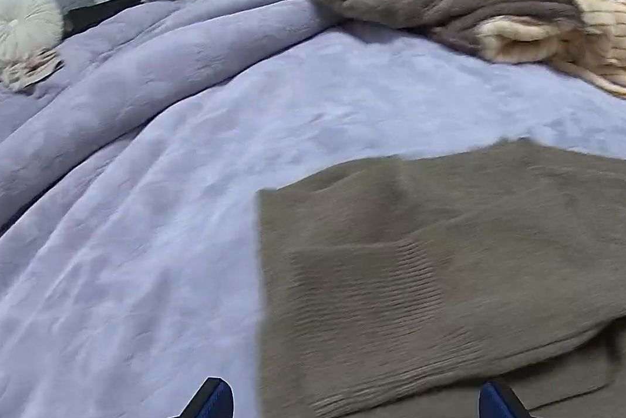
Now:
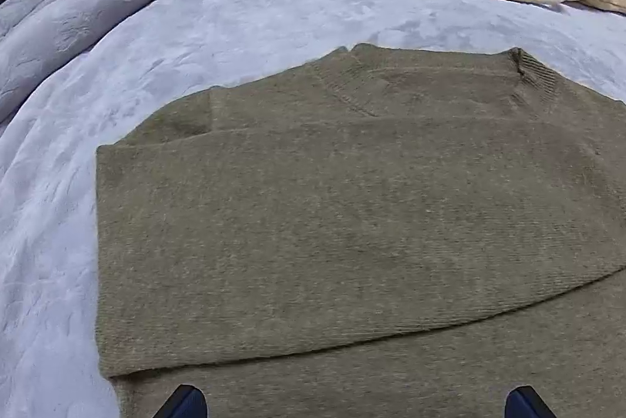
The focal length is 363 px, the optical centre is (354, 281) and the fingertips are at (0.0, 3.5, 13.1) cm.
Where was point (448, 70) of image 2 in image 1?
[596, 174]
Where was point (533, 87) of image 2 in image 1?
out of view
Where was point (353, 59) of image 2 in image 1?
[516, 153]
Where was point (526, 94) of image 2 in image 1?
out of view
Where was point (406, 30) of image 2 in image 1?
[555, 129]
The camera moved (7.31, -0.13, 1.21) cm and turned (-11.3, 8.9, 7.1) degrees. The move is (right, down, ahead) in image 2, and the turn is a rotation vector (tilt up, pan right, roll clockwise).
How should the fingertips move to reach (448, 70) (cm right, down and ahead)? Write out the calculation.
Match in image 1: (596, 174)
Lens distortion: too large to triangulate
Depth ≈ 22.4 cm
Right of the camera ≈ 6.8 cm
Down from the camera ≈ -15.3 cm
From the fingertips = (right, down, depth) − fingertips = (6.8, -15.3, 22.4) − (0.0, 3.5, 13.1) = (6.8, -18.8, 9.3) cm
Would the fingertips close on that exact spot? no
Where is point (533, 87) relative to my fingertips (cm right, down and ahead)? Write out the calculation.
Match in image 1: out of view, so can't triangulate
Depth ≈ 22.2 cm
Right of the camera ≈ 13.5 cm
Down from the camera ≈ -14.7 cm
From the fingertips = (right, down, depth) − fingertips = (13.5, -14.7, 22.2) − (0.0, 3.5, 13.1) = (13.5, -18.2, 9.1) cm
Would the fingertips close on that exact spot? no
